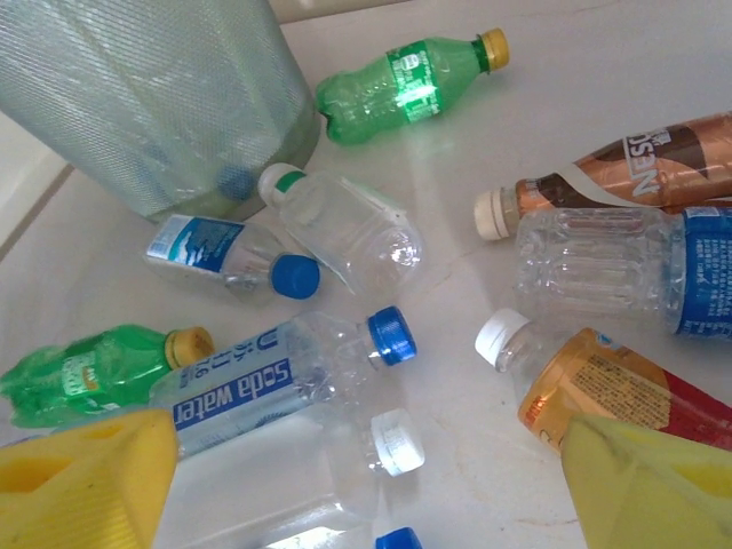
Operator: A hand sweeping in sideways from the left side of the frame would come level with which one first, the yellow cap at pixel 189,345 or the green bottle at pixel 420,79?
Robot: the yellow cap
Operator: Sweeping the gripper from the image's right edge toward its left edge, which object does it meet first, the yellow cap at pixel 189,345 or the brown-labelled bottle at pixel 671,168?
Robot: the brown-labelled bottle
Operator: Suppose the brown-labelled bottle at pixel 671,168 moved straight down the image without any sideways drift. Would it end up in the left half of the frame?
Robot: no
Operator: Suppose a person claims the green bottle at pixel 420,79 is farther from the lens than the brown-labelled bottle at pixel 671,168. Is that person right or wrong?
Robot: right
